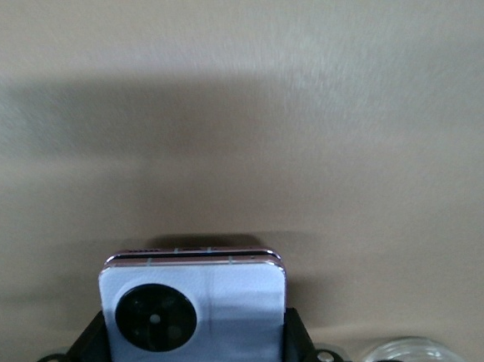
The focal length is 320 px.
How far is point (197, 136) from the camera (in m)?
0.129
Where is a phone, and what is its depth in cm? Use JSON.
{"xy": [194, 315], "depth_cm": 13.0}
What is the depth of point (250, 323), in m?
0.133
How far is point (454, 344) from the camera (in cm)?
15.8
